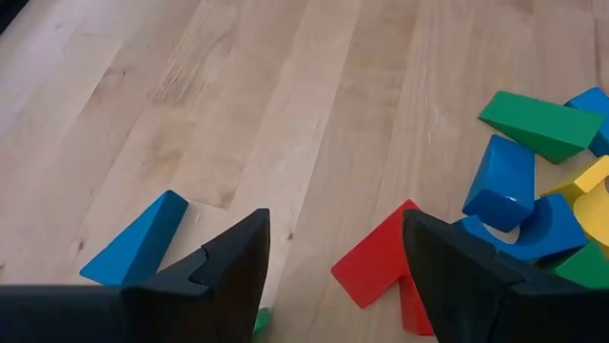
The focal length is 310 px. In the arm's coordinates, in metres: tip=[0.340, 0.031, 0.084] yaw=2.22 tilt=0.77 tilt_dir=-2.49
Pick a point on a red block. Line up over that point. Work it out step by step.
Red block: pixel (376, 272)
Going straight down, the gripper lands at: (324, 264)
Offset right in the image ≈ 0.030 m
Offset up in the image ≈ -0.005 m
Image right, in the arm's axes = (cos(yaw), sin(yaw)) = (cos(2.22), sin(2.22)) = (-0.605, 0.797)
Image up, in the arm's axes = (-sin(yaw), cos(yaw)) = (-0.797, -0.605)
Move = offset right × image right + offset up × image up = 0.030 × (-0.605, 0.797) + (-0.005) × (-0.797, -0.605) = (-0.014, 0.027) m
New position = tip + move = (0.340, 0.031) + (-0.014, 0.027) = (0.326, 0.058) m
Distance to move = √((-0.014)² + 0.027²) = 0.030 m
Lined up already (within 0.02 m)? 0.030 ≥ 0.02, so no
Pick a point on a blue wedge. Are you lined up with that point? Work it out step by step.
Blue wedge: pixel (138, 243)
Going straight down, the gripper lands at: (324, 264)
Offset right in the image ≈ -0.106 m
Offset up in the image ≈ 0.009 m
Image right, in the arm's axes = (cos(yaw), sin(yaw)) = (cos(2.22), sin(2.22)) = (-0.605, 0.797)
Image up, in the arm's axes = (-sin(yaw), cos(yaw)) = (-0.797, -0.605)
Move = offset right × image right + offset up × image up = -0.106 × (-0.605, 0.797) + 0.009 × (-0.797, -0.605) = (0.057, -0.090) m
New position = tip + move = (0.340, 0.031) + (0.057, -0.090) = (0.397, -0.059) m
Distance to move = √(0.057² + (-0.090)²) = 0.107 m
Lined up (within 0.02 m)? 0.107 ≥ 0.02, so no
